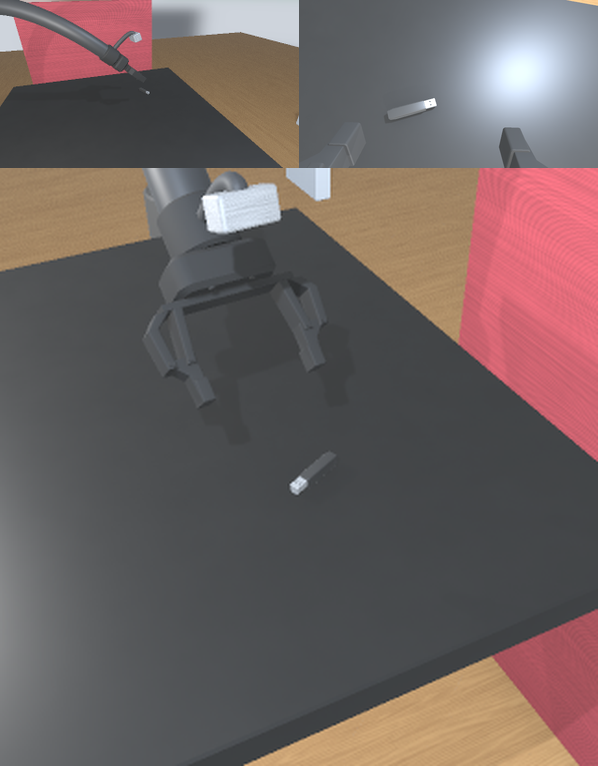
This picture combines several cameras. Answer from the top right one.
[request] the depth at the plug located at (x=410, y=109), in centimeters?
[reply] I'd estimate 19 centimeters.
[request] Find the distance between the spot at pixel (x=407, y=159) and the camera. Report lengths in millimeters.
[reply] I'd estimate 187 millimeters.
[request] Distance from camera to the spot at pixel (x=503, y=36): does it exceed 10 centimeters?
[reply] Yes
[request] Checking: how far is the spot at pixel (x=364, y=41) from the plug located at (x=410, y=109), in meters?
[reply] About 0.10 meters apart.
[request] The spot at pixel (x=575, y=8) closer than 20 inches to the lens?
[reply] Yes
